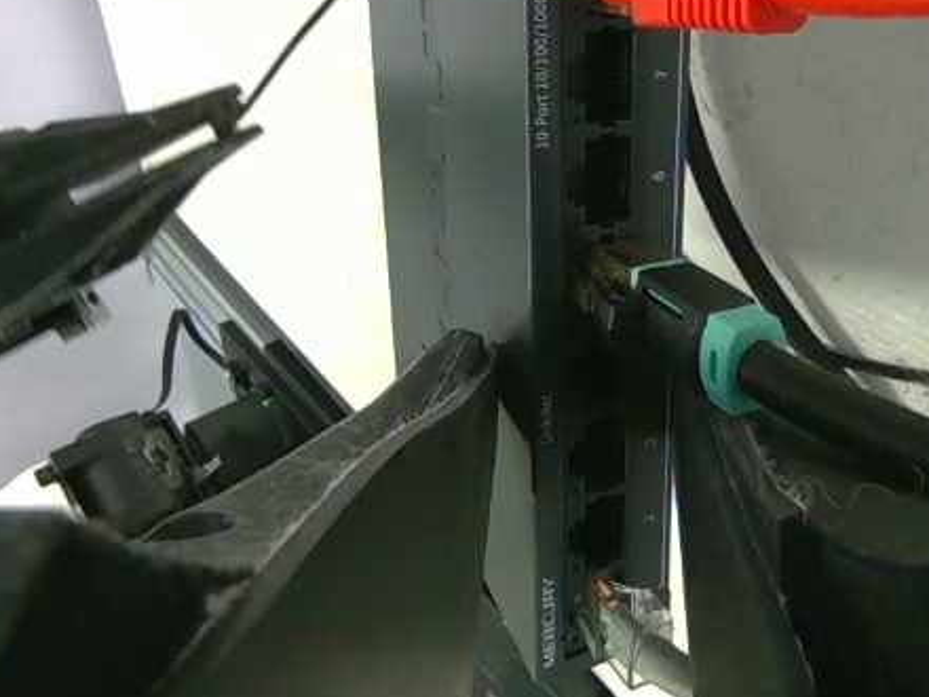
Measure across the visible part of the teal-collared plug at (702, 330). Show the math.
Actual span ≈ 1.2 cm
Opposite edges: (674, 364), (736, 289)
Span in the image = √((736 - 674)² + (364 - 289)²) = 97 px
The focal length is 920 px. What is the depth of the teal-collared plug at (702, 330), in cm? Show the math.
Depth = focal length · actual span / span in the image = 920 · 1.2 / 97 = 11.4 cm
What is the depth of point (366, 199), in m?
0.434
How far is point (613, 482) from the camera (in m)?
0.138
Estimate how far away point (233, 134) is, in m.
0.311
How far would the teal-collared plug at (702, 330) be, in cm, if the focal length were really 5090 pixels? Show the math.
Depth = focal length · actual span / span in the image = 5090 · 1.2 / 97 = 63.0 cm
